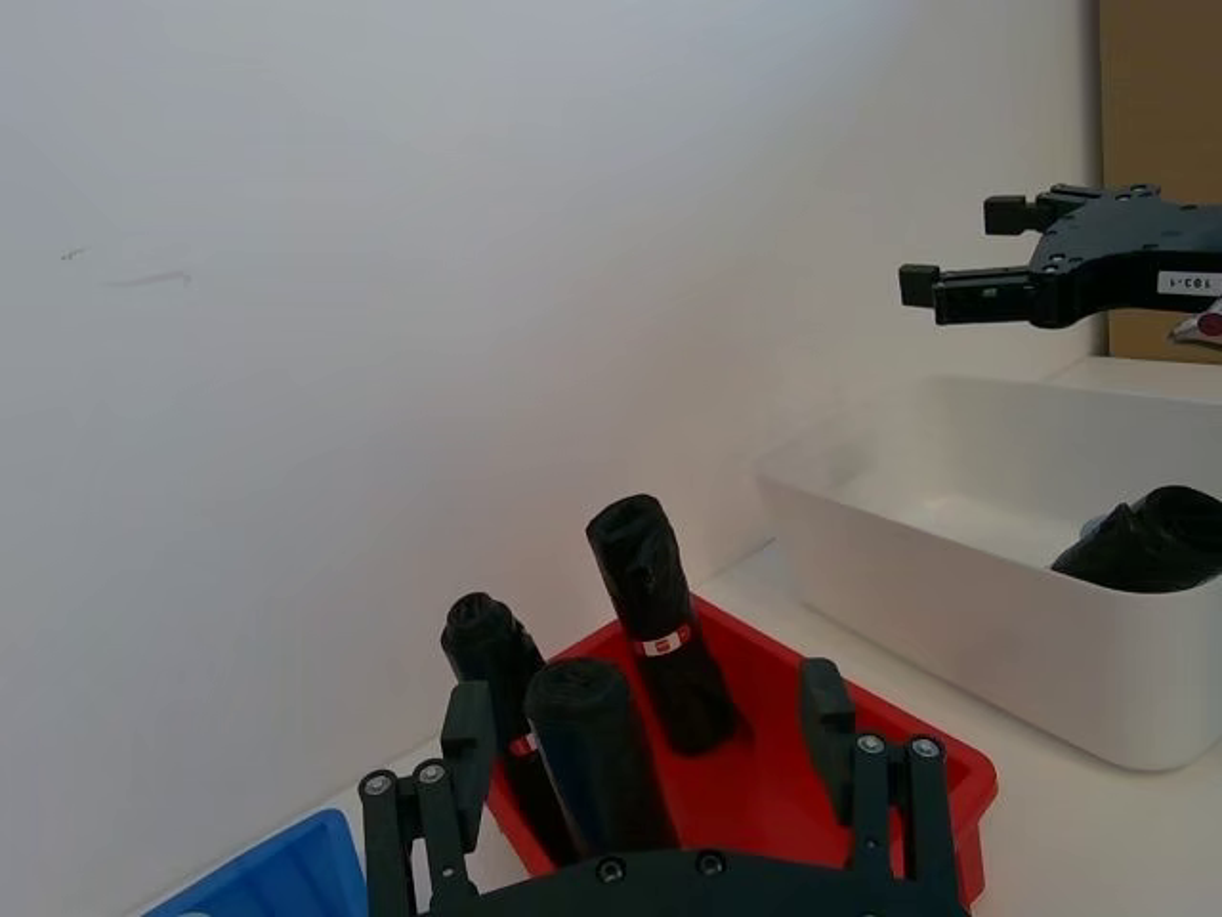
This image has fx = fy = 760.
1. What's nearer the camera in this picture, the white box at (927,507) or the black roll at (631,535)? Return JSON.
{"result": "black roll"}
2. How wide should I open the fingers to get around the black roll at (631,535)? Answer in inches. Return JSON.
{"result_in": 1.5}
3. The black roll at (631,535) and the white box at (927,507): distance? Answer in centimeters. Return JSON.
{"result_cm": 34.2}
